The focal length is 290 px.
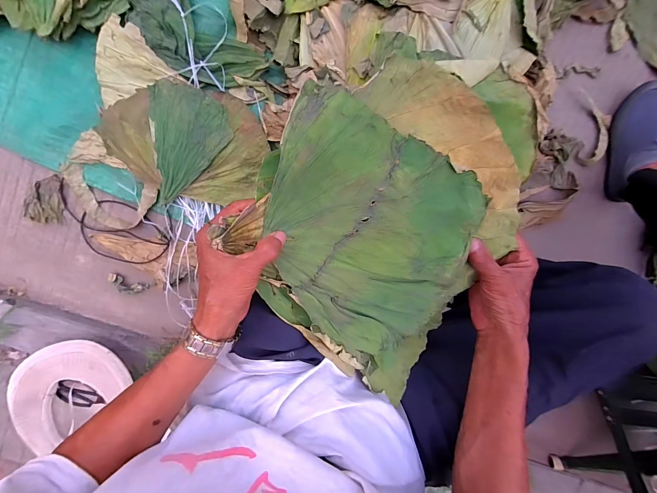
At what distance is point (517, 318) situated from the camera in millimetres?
297

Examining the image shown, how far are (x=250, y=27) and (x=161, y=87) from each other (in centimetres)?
22.2

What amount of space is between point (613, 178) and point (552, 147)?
161mm

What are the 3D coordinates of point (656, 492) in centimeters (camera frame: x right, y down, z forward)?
(83.2, 62.3, 74.9)

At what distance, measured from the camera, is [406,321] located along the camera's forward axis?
351 mm

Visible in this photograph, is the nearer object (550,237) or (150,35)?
(150,35)

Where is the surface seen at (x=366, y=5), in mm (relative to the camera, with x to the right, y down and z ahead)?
(77, -481, 587)

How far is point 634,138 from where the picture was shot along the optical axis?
2.243 ft

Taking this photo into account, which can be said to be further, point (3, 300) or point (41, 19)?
point (3, 300)

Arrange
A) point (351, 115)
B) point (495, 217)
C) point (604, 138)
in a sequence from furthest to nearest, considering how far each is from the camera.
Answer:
point (604, 138) → point (495, 217) → point (351, 115)

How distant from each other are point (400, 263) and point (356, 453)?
196 millimetres

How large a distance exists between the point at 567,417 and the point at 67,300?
1.279m

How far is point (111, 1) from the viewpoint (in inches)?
22.60

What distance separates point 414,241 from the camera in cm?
29.5

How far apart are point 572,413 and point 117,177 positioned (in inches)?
48.78

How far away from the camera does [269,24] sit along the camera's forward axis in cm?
61.5

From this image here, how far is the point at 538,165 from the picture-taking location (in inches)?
27.00

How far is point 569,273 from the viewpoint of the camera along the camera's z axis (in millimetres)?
389

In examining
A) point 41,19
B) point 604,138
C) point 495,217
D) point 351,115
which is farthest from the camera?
point 604,138

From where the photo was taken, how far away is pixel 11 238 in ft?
2.213

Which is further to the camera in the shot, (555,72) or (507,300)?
(555,72)

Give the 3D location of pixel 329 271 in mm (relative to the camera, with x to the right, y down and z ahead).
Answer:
(1, 26, 301)

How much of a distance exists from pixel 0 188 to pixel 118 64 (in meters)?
0.396
